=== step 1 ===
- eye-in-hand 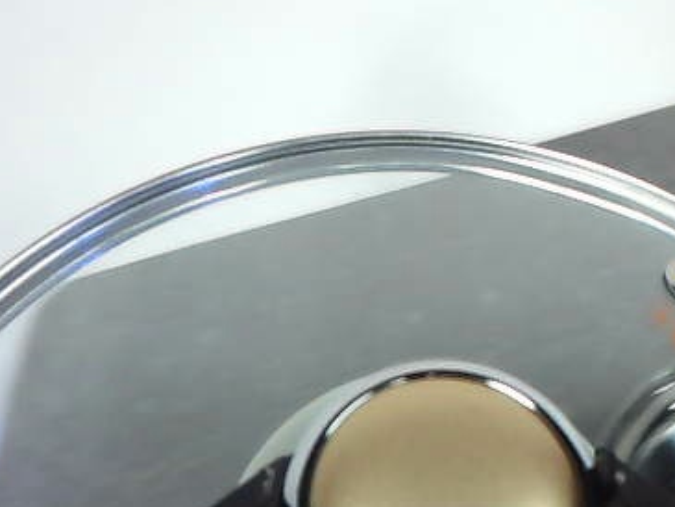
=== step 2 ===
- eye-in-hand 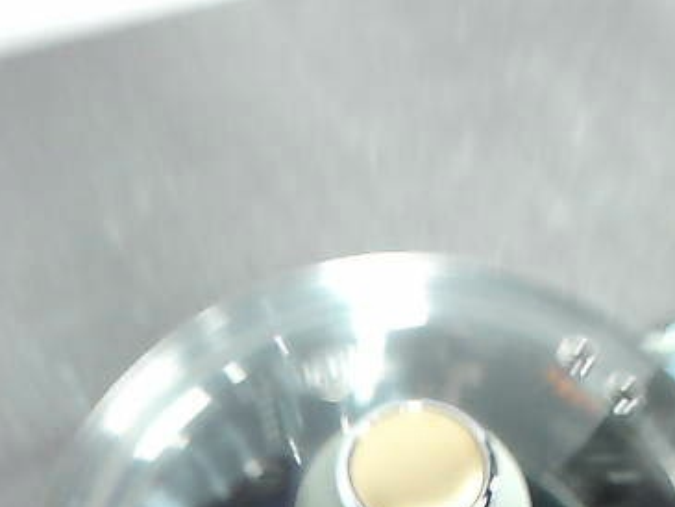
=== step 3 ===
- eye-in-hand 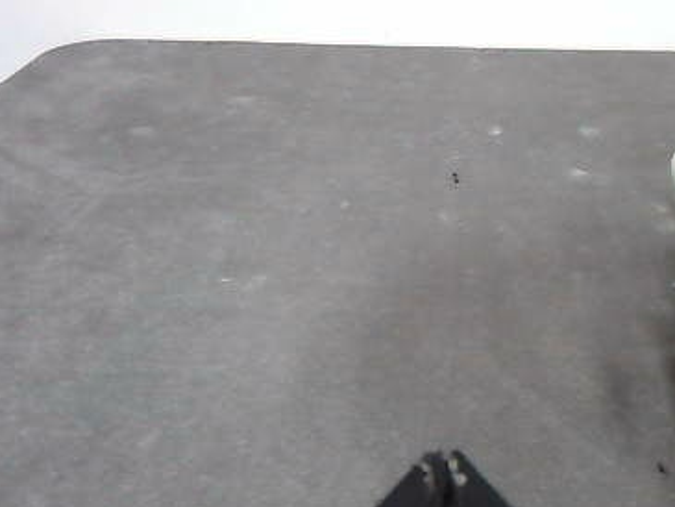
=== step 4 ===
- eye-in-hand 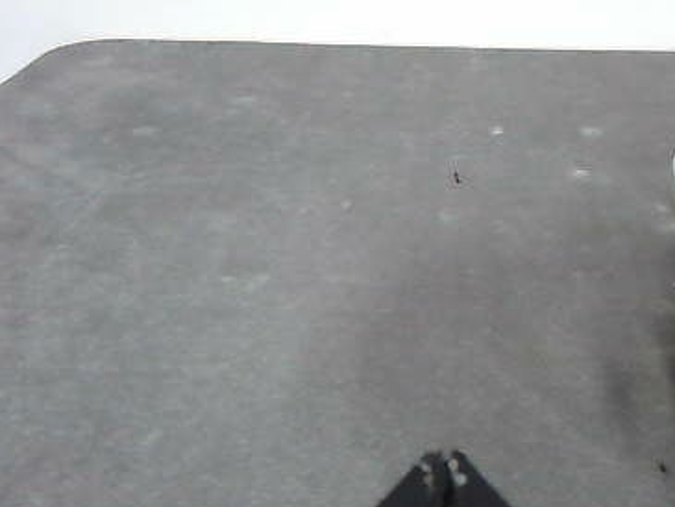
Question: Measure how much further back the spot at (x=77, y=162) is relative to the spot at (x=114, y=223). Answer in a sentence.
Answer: The depth gap between the spot at (x=114, y=223) and the farther spot at (x=77, y=162) is 7.5 centimetres.

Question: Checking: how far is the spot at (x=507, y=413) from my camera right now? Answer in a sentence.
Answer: Measured from the camera, the spot at (x=507, y=413) is 31.6 centimetres away.

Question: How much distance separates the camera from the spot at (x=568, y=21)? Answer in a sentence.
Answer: The range from the camera to the spot at (x=568, y=21) is 73.4 centimetres.

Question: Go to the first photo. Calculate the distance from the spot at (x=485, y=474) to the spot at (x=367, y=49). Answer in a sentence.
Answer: The distance of the spot at (x=485, y=474) from the spot at (x=367, y=49) is about 70.1 centimetres.

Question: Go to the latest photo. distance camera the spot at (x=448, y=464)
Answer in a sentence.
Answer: The spot at (x=448, y=464) lies at roughly 12.1 centimetres from the camera.

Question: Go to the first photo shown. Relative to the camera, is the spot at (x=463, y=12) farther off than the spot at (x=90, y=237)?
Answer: Yep

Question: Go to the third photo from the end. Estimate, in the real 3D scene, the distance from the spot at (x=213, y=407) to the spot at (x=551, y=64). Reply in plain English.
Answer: Straight-line distance, the spot at (x=213, y=407) to the spot at (x=551, y=64): 47.4 centimetres.

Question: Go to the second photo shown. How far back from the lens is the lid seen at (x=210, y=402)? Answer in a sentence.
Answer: In camera coordinates, the lid seen at (x=210, y=402) has a depth of 33.6 centimetres.

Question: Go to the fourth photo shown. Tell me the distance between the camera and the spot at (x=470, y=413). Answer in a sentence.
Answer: The scene depth at the spot at (x=470, y=413) is 31.8 centimetres.

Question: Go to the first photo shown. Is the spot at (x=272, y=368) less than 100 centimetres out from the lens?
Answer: Yep

